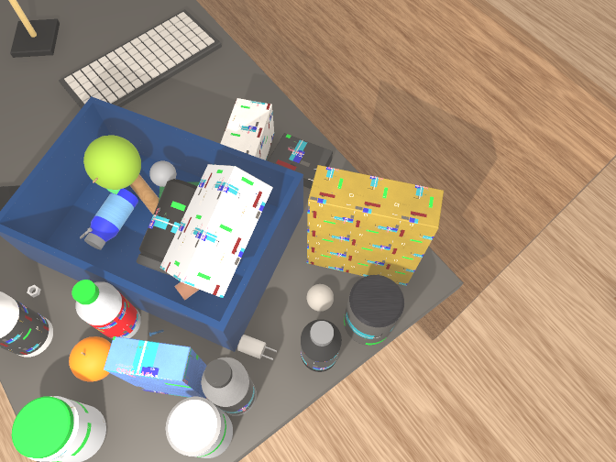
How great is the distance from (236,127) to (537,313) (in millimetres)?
1217

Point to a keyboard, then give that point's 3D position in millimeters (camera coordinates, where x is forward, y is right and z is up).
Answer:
[142,61], at (974, -328, 335)

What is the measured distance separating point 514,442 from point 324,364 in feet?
3.341

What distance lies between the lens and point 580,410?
4.798 feet

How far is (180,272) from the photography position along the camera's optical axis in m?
0.635

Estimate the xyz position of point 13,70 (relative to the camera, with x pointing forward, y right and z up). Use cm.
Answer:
(98.6, -59.5, 32.5)

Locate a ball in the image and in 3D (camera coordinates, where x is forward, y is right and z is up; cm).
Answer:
(162, 172), at (74.3, -21.9, 8.8)

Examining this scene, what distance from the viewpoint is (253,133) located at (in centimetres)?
82.0

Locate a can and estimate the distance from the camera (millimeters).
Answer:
[373,309], 661 millimeters

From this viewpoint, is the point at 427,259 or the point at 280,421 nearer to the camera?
the point at 280,421

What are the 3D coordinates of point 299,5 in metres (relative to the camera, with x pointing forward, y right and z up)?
(1.081, -0.019, 0.492)

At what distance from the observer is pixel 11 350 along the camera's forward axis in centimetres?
69.6

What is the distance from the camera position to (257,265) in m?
0.677

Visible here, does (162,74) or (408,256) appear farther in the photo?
(162,74)

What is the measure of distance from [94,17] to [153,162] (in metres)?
0.413

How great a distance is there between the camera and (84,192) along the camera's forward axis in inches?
33.80

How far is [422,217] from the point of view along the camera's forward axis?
2.004ft

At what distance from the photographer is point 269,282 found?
79.3 cm

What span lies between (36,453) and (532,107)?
2.572ft

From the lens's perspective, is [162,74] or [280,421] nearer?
[280,421]
